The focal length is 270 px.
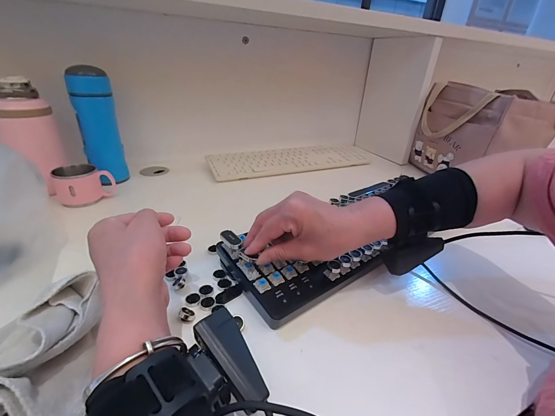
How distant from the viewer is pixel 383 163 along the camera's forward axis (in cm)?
78.7

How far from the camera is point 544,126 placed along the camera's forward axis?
55.3 centimetres

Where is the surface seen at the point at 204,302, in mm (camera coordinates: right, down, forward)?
(-79, 103, 296)

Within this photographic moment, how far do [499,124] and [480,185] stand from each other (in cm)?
35.3

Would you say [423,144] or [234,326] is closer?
[234,326]

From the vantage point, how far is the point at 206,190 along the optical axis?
1.930ft

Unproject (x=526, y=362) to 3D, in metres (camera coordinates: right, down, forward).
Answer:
(0.244, 0.151, 0.265)

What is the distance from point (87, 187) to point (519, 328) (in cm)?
63.8

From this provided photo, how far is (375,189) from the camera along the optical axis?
494 mm

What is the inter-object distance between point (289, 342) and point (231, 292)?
89 mm

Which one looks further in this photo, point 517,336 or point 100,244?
point 517,336

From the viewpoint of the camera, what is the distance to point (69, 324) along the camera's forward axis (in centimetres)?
22.7

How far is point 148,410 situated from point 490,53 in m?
1.459

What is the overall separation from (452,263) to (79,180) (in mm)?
603

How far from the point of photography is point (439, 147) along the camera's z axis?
2.127ft

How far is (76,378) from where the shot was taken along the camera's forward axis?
203mm

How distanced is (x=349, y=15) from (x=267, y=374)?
1.928ft

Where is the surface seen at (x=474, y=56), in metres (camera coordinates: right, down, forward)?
(0.763, -0.586, 1.048)

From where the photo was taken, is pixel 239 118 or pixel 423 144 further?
pixel 239 118

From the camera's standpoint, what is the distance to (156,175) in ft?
2.015

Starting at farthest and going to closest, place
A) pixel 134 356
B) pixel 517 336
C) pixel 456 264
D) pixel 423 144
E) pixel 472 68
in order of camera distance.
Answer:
pixel 472 68 > pixel 423 144 > pixel 456 264 > pixel 517 336 > pixel 134 356

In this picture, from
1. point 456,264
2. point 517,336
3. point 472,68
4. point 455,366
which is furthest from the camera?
point 472,68

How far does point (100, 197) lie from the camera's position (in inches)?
19.25
